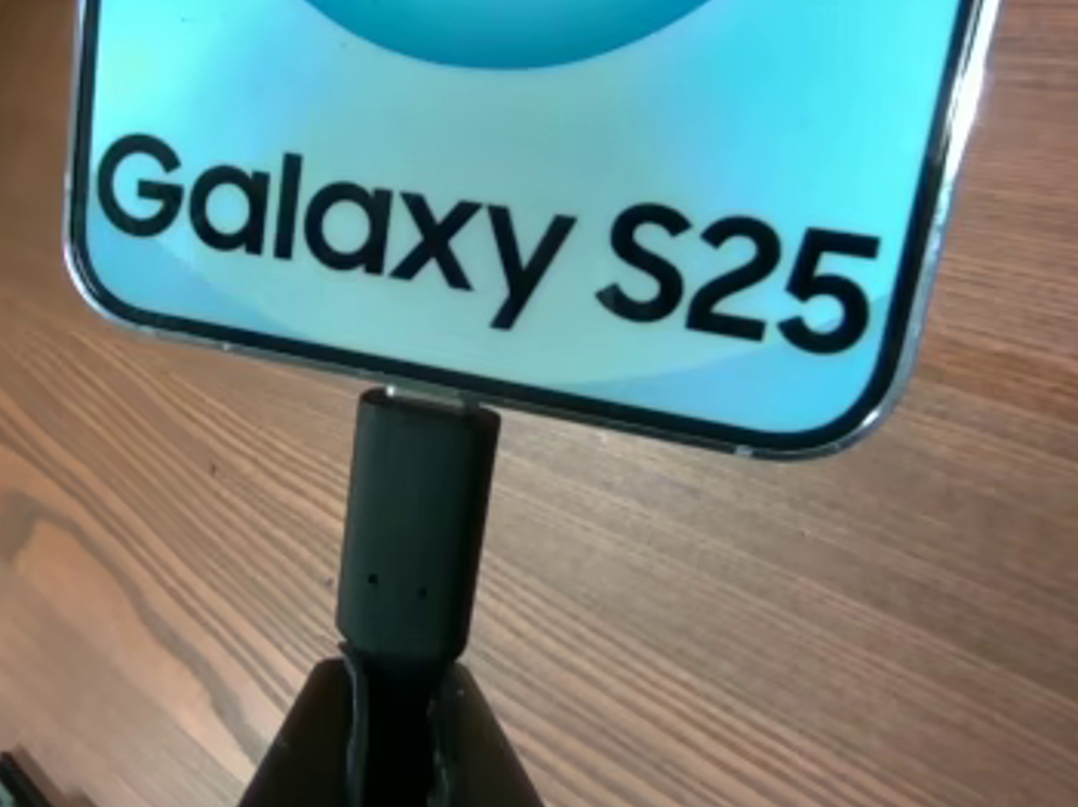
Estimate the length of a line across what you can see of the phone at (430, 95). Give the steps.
Actual span ≈ 6.9 cm
Opposite edges: (78, 74), (967, 128)
Span in the image = √((967 - 78)² + (128 - 74)²) = 891 px
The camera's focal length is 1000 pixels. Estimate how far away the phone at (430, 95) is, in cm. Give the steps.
Distance from the camera = focal length × actual span / span in the image = 1000 × 6.9 / 891 = 7.7 cm
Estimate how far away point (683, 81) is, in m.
0.072
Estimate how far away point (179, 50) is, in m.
0.082
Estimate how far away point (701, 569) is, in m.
0.350
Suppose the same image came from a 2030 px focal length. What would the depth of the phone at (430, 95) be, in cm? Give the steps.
Distance from the camera = focal length × actual span / span in the image = 2030 × 6.9 / 891 = 15.7 cm
